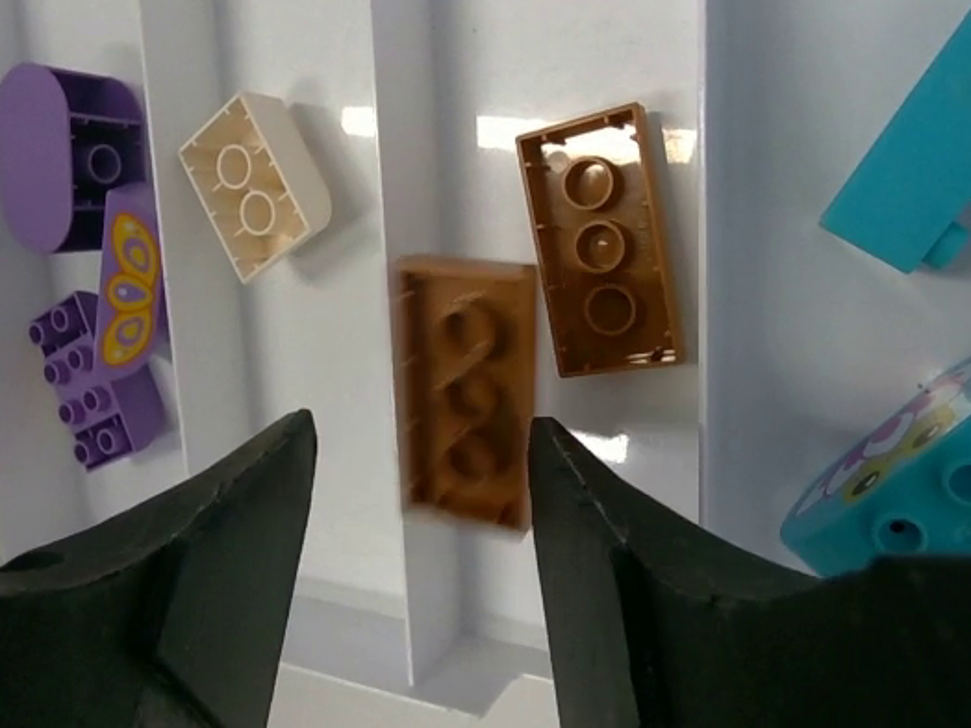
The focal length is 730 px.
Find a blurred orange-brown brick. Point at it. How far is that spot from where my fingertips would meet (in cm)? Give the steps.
Where the fingertips would meet: at (418, 433), depth ≈ 14.9 cm
Blurred orange-brown brick: at (467, 388), depth ≈ 17.8 cm
Forward = object depth − fingertip depth = 17.8 − 14.9 = 2.9 cm
Right of the fingertips ≈ 1.1 cm
Down from the fingertips ≈ -0.7 cm
Total distance = √(forward² + right² + down²) = √(2.9² + 1.1² + (-0.7)²) = 3.2 cm
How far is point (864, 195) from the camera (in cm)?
13.8
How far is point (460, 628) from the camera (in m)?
0.226
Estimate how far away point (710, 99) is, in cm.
16.9
